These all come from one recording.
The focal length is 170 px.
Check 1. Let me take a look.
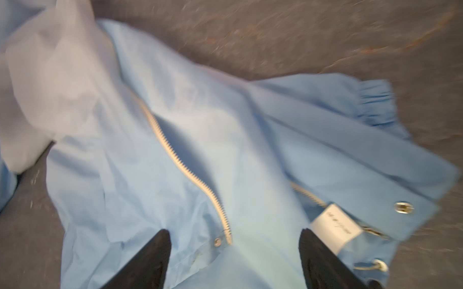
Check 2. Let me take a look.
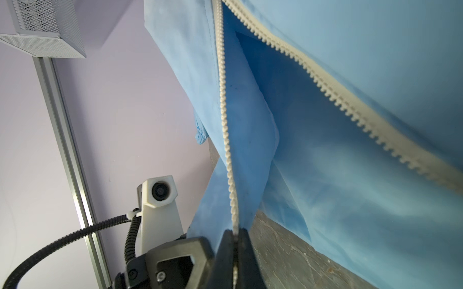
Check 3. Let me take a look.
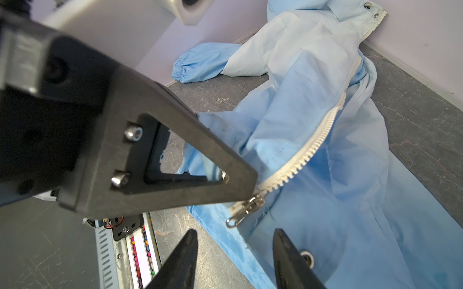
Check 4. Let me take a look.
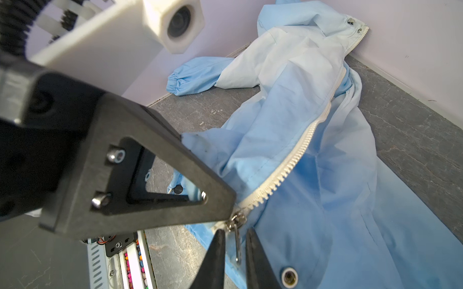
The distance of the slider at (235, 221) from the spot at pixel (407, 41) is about 568 millimetres.
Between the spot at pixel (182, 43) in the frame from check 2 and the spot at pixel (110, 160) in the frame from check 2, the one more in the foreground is the spot at pixel (182, 43) in the frame from check 2.
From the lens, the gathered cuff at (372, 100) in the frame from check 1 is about 210 millimetres away.
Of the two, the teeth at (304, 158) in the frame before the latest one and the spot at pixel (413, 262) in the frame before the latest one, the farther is the spot at pixel (413, 262) in the frame before the latest one.
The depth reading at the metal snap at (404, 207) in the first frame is 169 millimetres.
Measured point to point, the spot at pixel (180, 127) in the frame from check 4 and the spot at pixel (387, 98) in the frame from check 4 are 544 millimetres apart.
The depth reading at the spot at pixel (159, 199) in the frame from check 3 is 82 millimetres.
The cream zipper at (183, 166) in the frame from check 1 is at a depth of 207 millimetres.
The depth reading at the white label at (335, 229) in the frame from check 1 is 192 millimetres.
